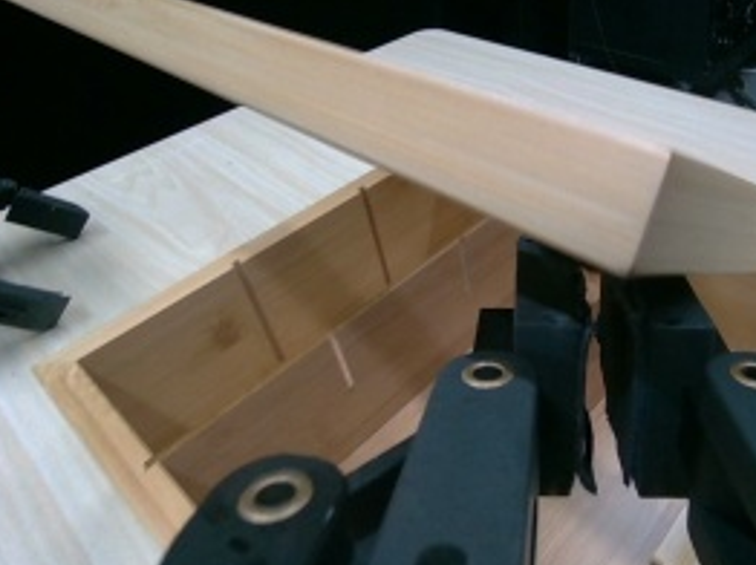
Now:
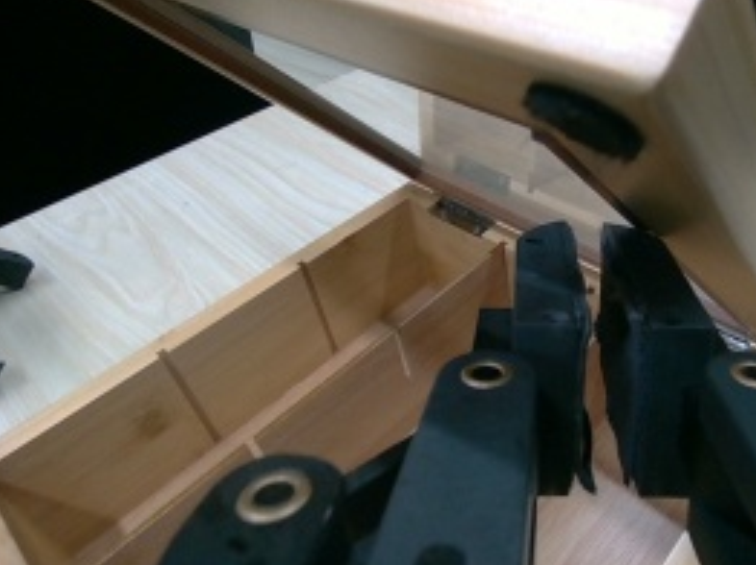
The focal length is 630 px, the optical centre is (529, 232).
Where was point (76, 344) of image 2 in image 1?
[134, 285]
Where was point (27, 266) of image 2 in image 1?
[83, 216]
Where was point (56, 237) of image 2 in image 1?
[106, 195]
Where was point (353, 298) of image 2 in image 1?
[406, 230]
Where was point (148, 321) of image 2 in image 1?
[202, 264]
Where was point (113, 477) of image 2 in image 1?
[189, 384]
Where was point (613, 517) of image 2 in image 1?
hidden
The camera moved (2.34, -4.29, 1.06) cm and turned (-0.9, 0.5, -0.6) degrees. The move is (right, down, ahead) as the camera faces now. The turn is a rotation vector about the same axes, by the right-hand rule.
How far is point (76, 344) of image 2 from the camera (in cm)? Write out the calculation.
Match in image 1: (134, 285)
Lens distortion: small
Without the rotation = (134, 285) rotated by (0.9, -0.5, 0.6) degrees = (126, 271)
Shift in y = 271 − 344 = -73 px
Pixels from centre = 271 − 232 = 39 px
Depth = (focal length × move down − pixels from centre × move ahead) / shift = (630 × (-4.29) − 39 × 1.06) / (-73) = (-2702.7 − 41.34) / (-73) = -2744.04 / (-73) = 37.6 cm
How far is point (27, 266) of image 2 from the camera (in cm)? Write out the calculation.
Match in image 1: (83, 216)
Lens distortion: small
Without the rotation = (83, 216) rotated by (0.9, -0.5, 0.6) degrees = (75, 201)
Shift in y = 201 − 266 = -65 px
Pixels from centre = 201 − 232 = -31 px
Depth = (focal length × move down − pixels from centre × move ahead) / shift = (630 × (-4.29) − (-31) × 1.06) / (-65) = (-2702.7 − (-32.86)) / (-65) = -2669.84 / (-65) = 41.1 cm
